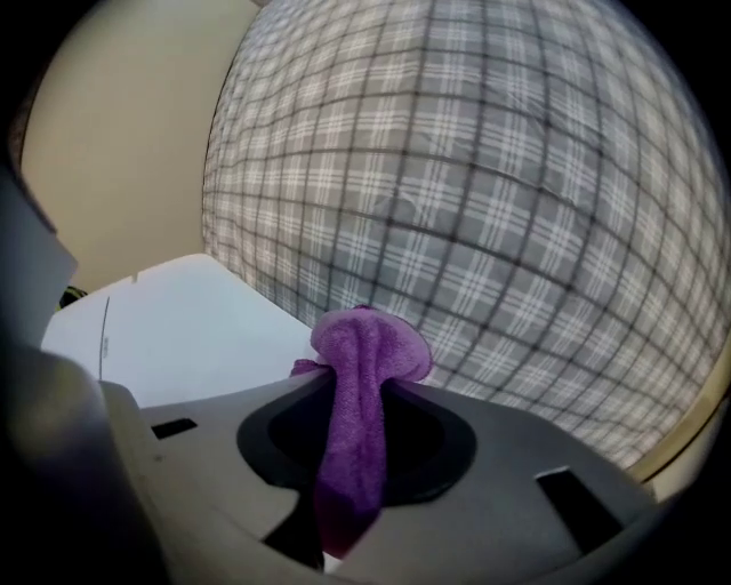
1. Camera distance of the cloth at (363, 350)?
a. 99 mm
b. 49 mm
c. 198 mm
a
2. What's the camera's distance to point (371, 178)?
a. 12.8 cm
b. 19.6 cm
b
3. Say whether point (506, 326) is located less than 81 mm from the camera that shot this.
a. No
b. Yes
a
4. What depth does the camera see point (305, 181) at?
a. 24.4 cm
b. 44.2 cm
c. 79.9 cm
a
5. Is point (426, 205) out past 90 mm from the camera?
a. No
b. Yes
b
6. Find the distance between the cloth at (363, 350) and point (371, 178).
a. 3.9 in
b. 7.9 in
b
